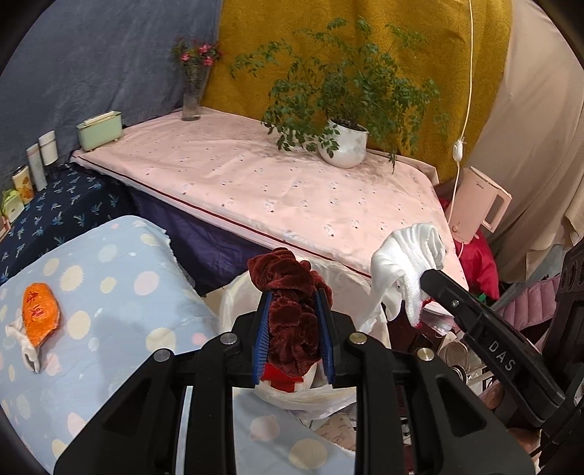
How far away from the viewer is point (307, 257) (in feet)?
1.298

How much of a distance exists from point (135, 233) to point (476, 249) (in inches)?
39.46

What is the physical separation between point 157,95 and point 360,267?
1.196 metres

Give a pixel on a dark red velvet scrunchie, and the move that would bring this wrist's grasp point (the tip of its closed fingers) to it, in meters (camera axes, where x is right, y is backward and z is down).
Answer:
(289, 292), offset (-0.001, 0.015, -0.005)

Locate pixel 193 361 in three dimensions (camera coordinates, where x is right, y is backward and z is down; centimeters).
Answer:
(-3.6, -6.7, 4.5)

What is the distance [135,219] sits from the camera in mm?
409

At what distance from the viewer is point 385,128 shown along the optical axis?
510 millimetres

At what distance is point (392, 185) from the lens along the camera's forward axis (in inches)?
26.88

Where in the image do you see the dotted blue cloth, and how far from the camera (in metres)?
[120,292], 0.276 metres

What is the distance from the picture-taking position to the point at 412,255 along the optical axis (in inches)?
6.14

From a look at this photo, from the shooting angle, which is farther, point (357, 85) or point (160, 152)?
point (160, 152)

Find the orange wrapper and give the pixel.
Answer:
(39, 313)

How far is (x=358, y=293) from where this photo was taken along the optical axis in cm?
37.4

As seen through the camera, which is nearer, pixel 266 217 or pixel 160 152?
pixel 266 217

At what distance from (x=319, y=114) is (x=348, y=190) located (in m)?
0.286

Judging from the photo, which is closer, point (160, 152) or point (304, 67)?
point (160, 152)

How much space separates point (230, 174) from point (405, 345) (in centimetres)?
72.3

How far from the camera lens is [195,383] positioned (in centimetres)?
5.2

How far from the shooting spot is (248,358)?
0.070 m

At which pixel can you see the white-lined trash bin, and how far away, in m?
[310, 396], 0.218 m

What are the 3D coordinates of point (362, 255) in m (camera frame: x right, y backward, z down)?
(0.126, -0.395, 0.033)
